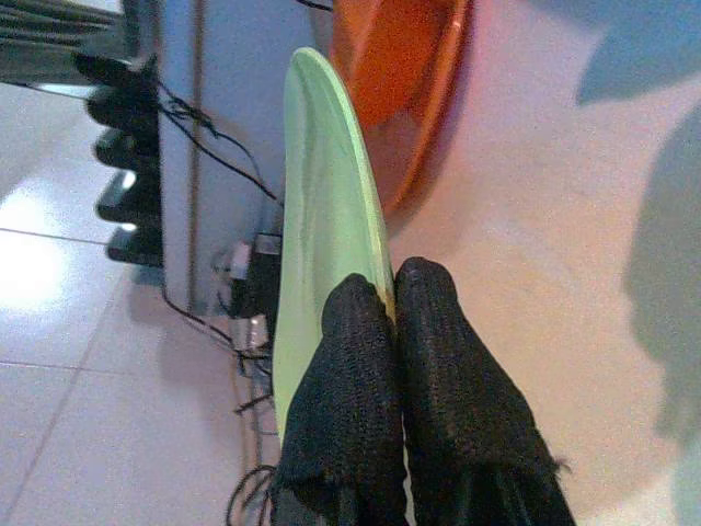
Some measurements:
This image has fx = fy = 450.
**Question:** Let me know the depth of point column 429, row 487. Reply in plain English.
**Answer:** In camera coordinates, point column 429, row 487 has a depth of 61mm.

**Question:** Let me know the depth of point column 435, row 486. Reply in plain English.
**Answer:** In camera coordinates, point column 435, row 486 has a depth of 61mm.

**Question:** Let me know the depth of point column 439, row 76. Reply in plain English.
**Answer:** In camera coordinates, point column 439, row 76 has a depth of 277mm.

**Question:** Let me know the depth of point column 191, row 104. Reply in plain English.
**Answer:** In camera coordinates, point column 191, row 104 has a depth of 515mm.

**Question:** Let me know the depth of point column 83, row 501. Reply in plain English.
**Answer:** In camera coordinates, point column 83, row 501 has a depth of 553mm.

